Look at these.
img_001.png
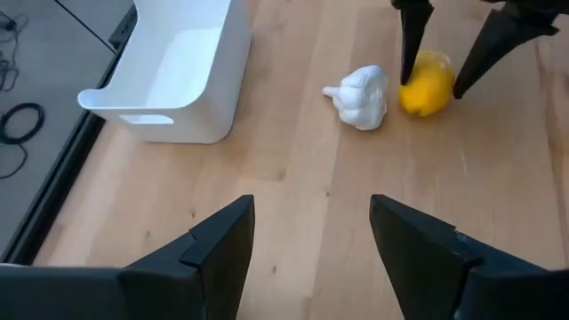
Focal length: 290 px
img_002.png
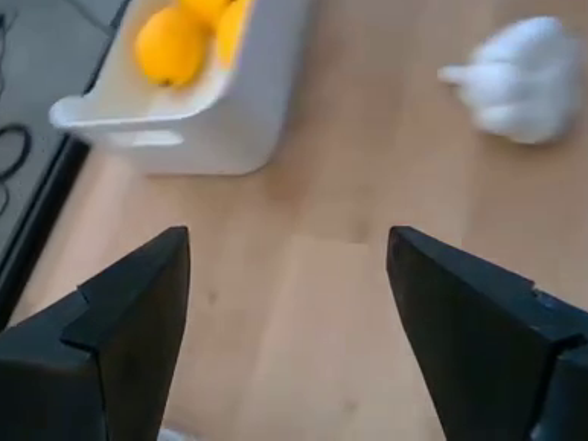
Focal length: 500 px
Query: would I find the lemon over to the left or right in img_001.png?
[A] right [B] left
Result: [A]
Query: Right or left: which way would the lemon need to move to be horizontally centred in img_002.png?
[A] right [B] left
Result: [A]
